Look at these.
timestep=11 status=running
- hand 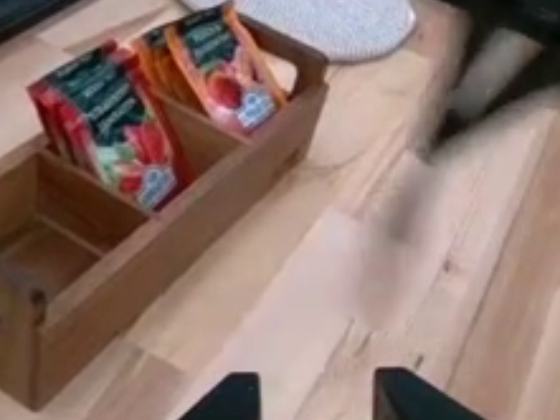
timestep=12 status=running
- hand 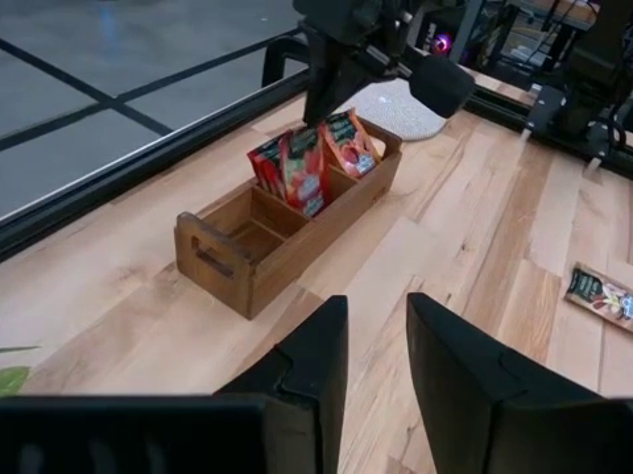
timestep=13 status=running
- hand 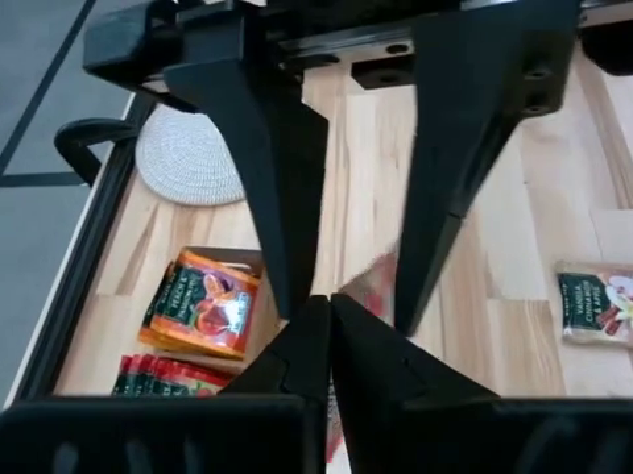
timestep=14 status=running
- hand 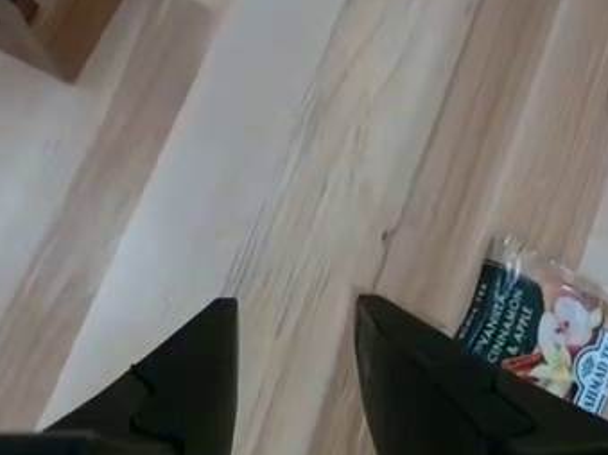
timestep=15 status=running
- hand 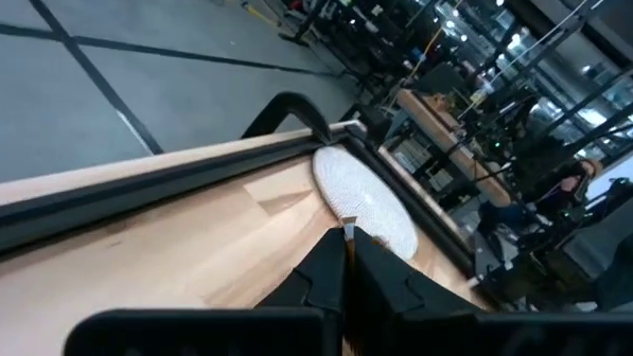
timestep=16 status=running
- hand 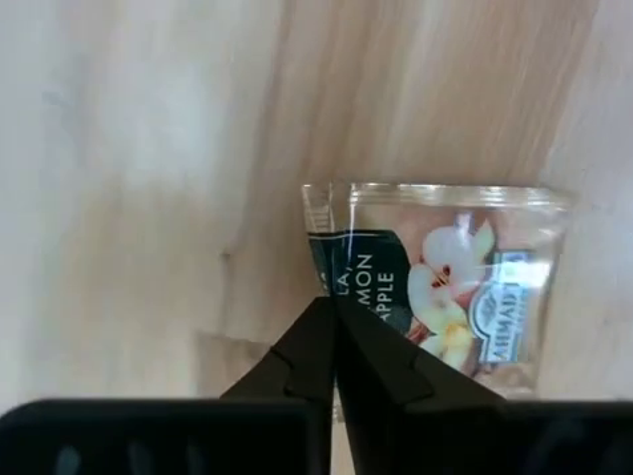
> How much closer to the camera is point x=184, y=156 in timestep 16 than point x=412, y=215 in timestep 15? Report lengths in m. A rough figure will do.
0.47 meters
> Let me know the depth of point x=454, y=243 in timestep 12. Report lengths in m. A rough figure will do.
Roughly 0.44 meters
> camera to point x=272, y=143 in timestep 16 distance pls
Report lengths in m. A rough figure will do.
Roughly 0.11 meters
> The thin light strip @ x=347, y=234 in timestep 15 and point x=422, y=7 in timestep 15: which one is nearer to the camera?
The thin light strip @ x=347, y=234 in timestep 15
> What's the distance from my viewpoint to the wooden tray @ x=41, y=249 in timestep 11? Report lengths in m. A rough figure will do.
Roughly 0.37 meters
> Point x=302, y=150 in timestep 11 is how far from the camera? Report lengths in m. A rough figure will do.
Roughly 0.48 meters
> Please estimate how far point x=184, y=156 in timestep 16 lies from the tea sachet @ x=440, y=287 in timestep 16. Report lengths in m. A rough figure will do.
Roughly 0.08 meters
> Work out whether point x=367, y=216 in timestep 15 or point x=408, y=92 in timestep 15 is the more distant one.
Point x=408, y=92 in timestep 15
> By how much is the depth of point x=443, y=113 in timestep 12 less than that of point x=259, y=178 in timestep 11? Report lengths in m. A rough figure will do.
0.15 meters
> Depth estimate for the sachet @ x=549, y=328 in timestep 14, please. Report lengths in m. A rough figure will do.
Roughly 0.24 meters
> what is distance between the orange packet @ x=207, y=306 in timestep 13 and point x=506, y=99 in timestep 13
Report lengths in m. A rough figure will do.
Roughly 0.25 meters
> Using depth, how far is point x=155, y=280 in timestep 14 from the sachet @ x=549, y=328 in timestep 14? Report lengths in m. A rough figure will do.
Roughly 0.16 meters
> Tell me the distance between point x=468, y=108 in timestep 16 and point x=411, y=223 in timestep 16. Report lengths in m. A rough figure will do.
Roughly 0.03 meters
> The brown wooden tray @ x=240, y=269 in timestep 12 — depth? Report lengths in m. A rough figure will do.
Roughly 0.30 meters
